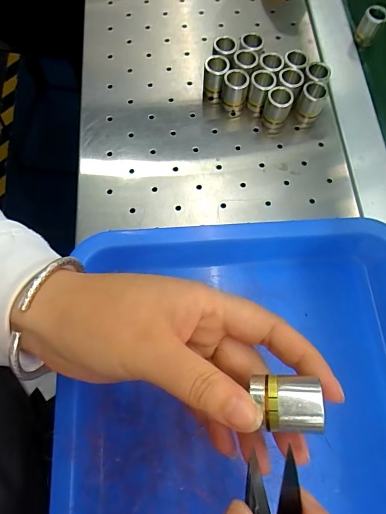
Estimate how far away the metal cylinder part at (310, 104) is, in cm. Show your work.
Edges: (321, 82), (299, 127)
Real size ≈ 4.6 cm
Size in pixels = √((321 - 299)² + (127 - 82)²) = 50 px
Focal length ≈ 360 px
Depth = focal length · real size / size in pixels = 360 · 4.6 / 50 = 33.1 cm
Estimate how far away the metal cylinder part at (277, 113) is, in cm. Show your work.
Edges: (285, 87), (268, 133)
Real size ≈ 4.6 cm
Size in pixels = √((285 - 268)² + (133 - 87)²) = 49 px
Depth = focal length · real size / size in pixels = 360 · 4.6 / 49 = 33.8 cm
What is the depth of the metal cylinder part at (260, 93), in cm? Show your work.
Edges: (271, 71), (250, 111)
Real size ≈ 4.2 cm
Size in pixels = √((271 - 250)² + (111 - 71)²) = 45 px
Depth = focal length · real size / size in pixels = 360 · 4.2 / 45 = 33.6 cm
